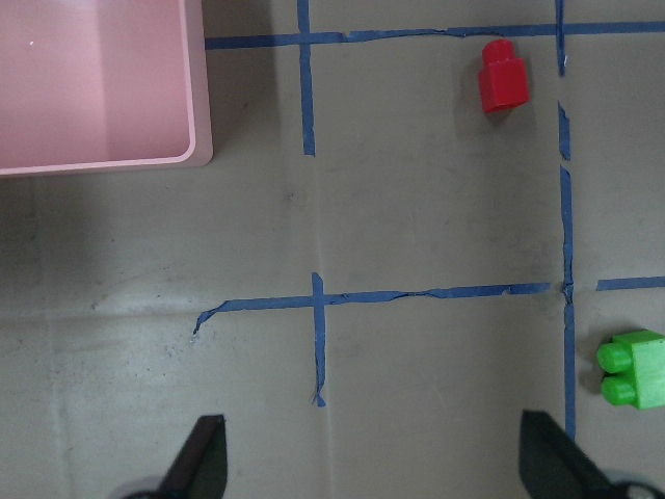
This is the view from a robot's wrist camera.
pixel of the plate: not found
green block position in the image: x=631, y=369
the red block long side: 2.4 inches
